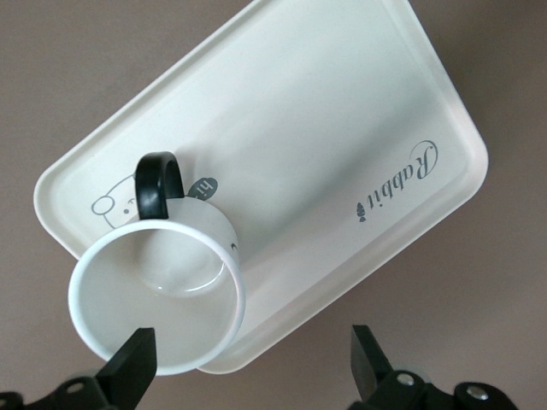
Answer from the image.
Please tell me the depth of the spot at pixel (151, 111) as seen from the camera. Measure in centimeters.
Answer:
about 23.8 centimeters
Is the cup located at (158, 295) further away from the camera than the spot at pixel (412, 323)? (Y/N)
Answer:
N
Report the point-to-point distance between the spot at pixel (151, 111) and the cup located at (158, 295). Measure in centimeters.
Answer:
about 14.2 centimeters
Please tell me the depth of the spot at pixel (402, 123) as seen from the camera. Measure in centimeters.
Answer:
about 26.4 centimeters
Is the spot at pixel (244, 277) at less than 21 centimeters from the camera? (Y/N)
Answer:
N
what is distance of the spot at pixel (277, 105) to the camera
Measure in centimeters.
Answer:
about 24.8 centimeters
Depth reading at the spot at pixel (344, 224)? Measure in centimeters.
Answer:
about 27.9 centimeters
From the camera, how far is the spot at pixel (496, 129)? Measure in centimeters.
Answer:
about 27.5 centimeters
